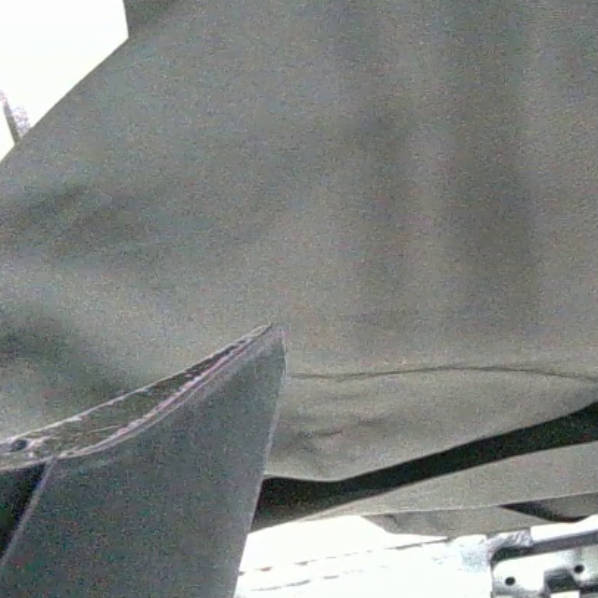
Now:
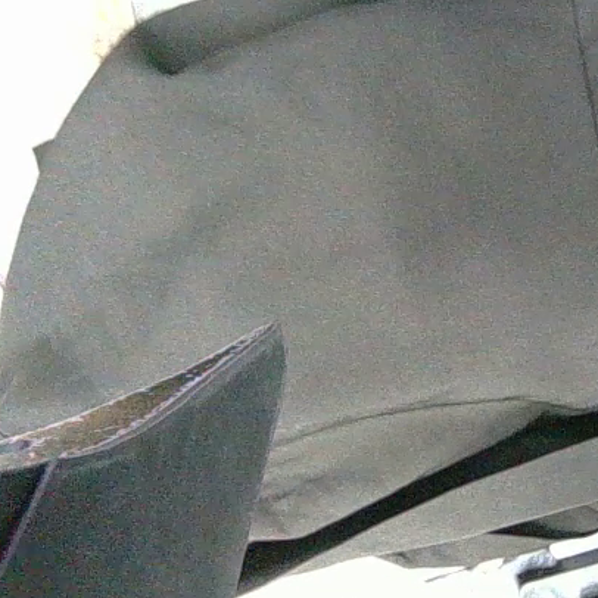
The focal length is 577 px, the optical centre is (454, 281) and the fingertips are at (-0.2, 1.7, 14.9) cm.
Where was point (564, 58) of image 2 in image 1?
out of view
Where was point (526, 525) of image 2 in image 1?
[532, 504]
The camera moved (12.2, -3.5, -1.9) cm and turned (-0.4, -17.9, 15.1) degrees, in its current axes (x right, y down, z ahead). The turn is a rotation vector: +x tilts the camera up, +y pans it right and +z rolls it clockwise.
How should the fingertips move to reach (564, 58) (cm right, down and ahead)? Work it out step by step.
Same point in image 1: out of view, so can't triangulate
Depth by eye ≈ 16.7 cm
Right of the camera = (x - centre x) × depth / focal length = (564 - 454) × 16.7 / 577 = 3.2 cm
Down from the camera = (y - centre y) × depth / focal length = (58 - 281) × 16.7 / 577 = -6.5 cm
Offset = (right, down, depth) - fingertips = (3.2, -6.5, 16.7) - (-0.2, 1.7, 14.9) = (3.4, -8.2, 1.8) cm
Between the fingers? no
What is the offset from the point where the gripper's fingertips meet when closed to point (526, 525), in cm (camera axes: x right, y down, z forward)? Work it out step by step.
Same point in image 1: (532, 504)
Lens distortion: small
Corrected for the turn = (532, 504) rotated by (0.4, 17.9, -15.1) degrees = (792, 468)
Shift in x = 792 - 526 = 266 px
Pixels from centre = 792 - 454 = 338 px
Depth = (focal length × move right - pixels from centre × move ahead) / shift = (577 × 12.2 - 338 × (-1.9)) / 266 = (7039.4 - (-642.2)) / 266 = 7681.6 / 266 = 28.9 cm
Right of the camera = (x - centre x) × depth / focal length = (526 - 454) × 28.9 / 577 = 3.6 cm
Down from the camera = (y - centre y) × depth / focal length = (525 - 281) × 28.9 / 577 = 12.2 cm
Offset = (right, down, depth) - fingertips = (3.6, 12.2, 28.9) - (-0.2, 1.7, 14.9) = (3.8, 10.5, 14.0) cm
Between the fingers? no
